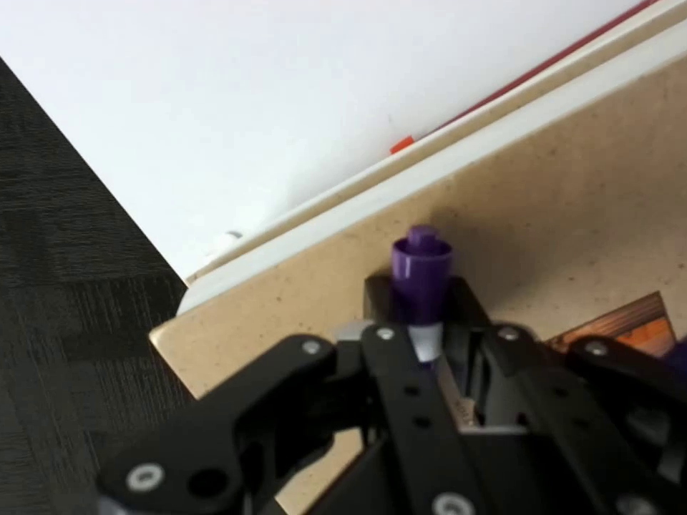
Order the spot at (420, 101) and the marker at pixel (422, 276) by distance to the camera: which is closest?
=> marker at pixel (422, 276)
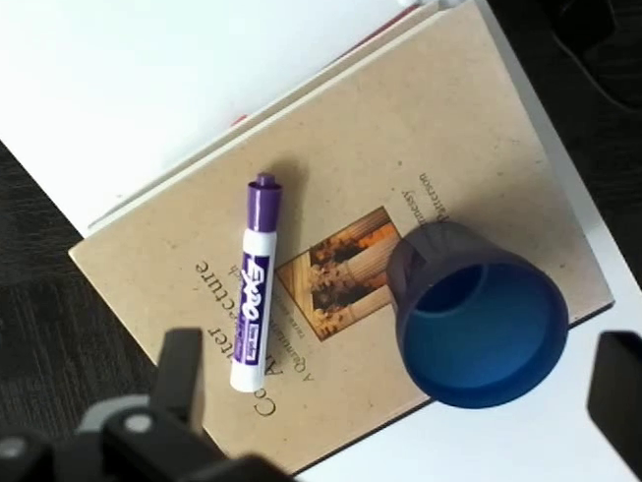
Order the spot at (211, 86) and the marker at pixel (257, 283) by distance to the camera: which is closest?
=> marker at pixel (257, 283)
